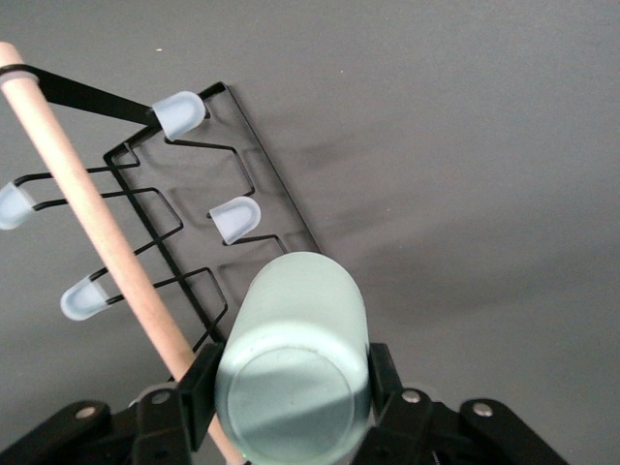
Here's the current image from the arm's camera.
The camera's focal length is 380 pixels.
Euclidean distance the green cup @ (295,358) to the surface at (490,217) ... 287 millimeters.
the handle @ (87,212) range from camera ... 171 millimeters.
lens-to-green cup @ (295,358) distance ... 124 millimeters.
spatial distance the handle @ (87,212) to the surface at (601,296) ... 429 millimeters.
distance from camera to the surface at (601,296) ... 357 millimeters.
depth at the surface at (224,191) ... 348 millimeters.
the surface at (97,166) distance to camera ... 347 millimeters.
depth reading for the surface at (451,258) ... 353 millimeters.
